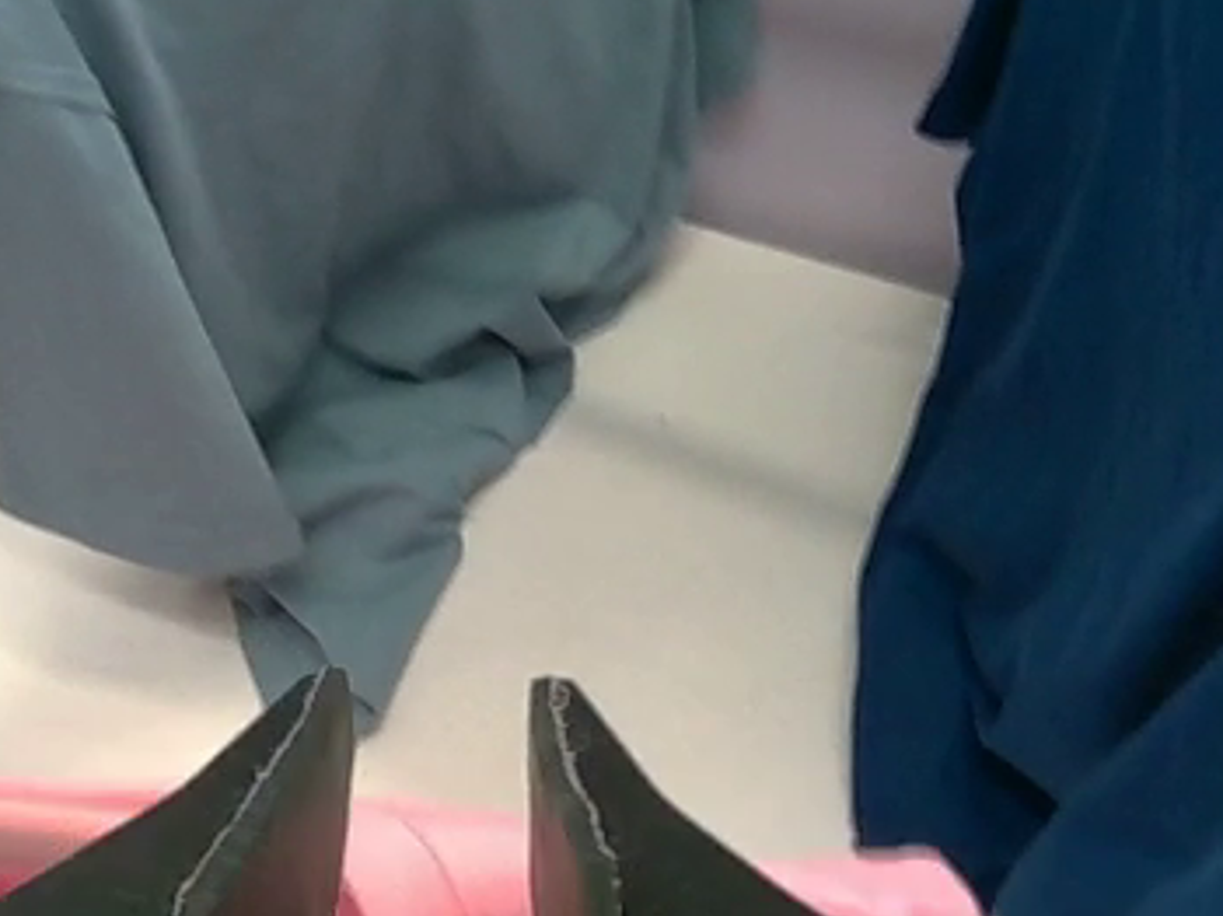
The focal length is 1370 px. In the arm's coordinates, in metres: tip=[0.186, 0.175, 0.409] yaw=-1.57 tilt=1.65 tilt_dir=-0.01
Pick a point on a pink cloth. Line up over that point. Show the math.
Pink cloth: at (438, 907)
Spot straight below the gripper: below the image
Offset right in the image ≈ -0.010 m
Offset up in the image ≈ 0.012 m
Image right, in the arm's axes = (cos(yaw), sin(yaw)) = (cos(-1.57), sin(-1.57)) = (0.001, -1.000)
Image up, in the arm's axes = (-sin(yaw), cos(yaw)) = (1.000, 0.001)
Move = offset right × image right + offset up × image up = -0.010 × (0.001, -1.000) + 0.012 × (1.000, 0.001) = (0.012, 0.010) m
New position = tip + move = (0.186, 0.175) + (0.012, 0.010) = (0.198, 0.185) m
Distance to move = √(0.012² + 0.010²) = 0.016 m
Lined up already (within 0.02 m)? 0.016 < 0.02, so yes
